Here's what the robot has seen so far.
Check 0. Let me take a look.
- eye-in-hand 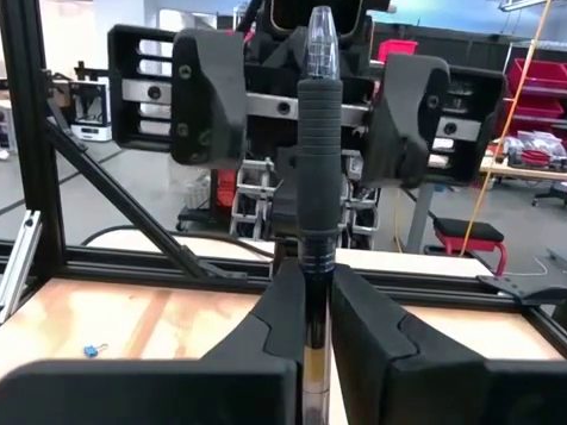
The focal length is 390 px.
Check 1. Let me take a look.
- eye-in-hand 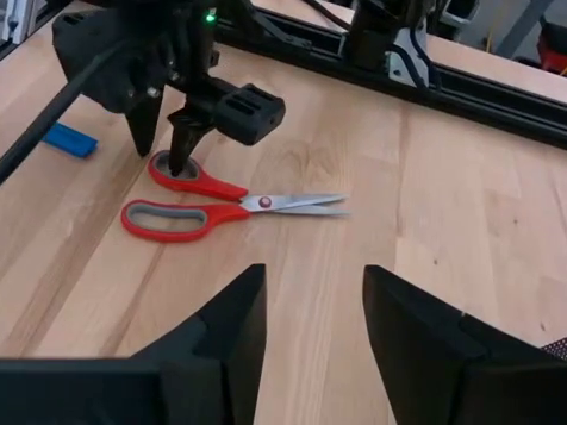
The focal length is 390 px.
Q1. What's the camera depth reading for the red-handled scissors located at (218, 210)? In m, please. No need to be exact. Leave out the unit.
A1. 0.32

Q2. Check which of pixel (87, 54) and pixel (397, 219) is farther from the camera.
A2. pixel (397, 219)

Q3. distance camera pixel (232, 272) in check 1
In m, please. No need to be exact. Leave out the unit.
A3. 0.30

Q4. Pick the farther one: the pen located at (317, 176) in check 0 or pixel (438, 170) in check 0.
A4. pixel (438, 170) in check 0

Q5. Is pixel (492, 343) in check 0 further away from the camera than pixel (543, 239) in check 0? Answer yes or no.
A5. No.

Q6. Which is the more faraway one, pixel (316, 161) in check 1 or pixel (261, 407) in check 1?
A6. pixel (316, 161) in check 1

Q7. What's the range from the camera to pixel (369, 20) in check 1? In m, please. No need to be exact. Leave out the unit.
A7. 0.42

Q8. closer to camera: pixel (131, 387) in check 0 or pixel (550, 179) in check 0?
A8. pixel (131, 387) in check 0

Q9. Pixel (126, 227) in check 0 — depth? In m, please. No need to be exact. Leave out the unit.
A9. 0.72

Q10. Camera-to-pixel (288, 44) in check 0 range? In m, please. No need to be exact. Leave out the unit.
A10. 0.19

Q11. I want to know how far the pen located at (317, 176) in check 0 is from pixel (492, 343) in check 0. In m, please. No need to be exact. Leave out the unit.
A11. 0.54

